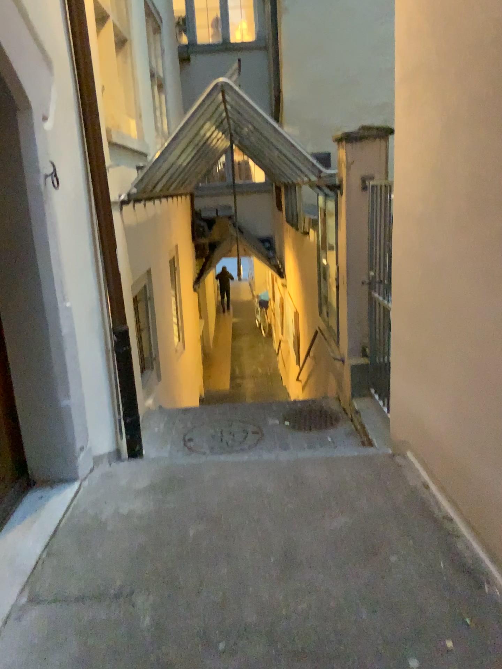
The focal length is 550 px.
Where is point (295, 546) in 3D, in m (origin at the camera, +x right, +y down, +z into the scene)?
(0.18, 0.86, 2.18)

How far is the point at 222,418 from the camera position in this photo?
485 cm

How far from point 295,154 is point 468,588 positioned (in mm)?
3677

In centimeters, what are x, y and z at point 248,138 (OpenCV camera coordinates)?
(-1, -157, 460)

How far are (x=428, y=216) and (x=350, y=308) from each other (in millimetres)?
2190

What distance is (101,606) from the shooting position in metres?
1.88

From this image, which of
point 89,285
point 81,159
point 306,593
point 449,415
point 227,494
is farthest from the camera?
point 89,285

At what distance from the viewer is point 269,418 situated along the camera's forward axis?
4.78 meters

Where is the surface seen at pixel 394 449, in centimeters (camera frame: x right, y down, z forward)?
(84, 71, 321)

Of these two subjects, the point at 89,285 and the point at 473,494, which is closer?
the point at 473,494

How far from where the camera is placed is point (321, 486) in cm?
265

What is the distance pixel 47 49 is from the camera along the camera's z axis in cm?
264

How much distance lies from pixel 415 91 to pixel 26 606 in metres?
2.59

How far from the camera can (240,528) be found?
91.3 inches

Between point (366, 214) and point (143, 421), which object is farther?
point (143, 421)

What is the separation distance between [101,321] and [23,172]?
134 cm

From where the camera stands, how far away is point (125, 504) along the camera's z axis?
2.57 m

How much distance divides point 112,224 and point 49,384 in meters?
1.31

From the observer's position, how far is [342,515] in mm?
2387

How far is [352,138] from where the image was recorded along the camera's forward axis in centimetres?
419

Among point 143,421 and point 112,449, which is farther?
point 143,421

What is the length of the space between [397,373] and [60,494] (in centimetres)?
184

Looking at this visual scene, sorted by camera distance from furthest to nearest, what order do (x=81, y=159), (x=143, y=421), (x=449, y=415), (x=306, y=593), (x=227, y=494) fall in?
1. (x=143, y=421)
2. (x=81, y=159)
3. (x=227, y=494)
4. (x=449, y=415)
5. (x=306, y=593)
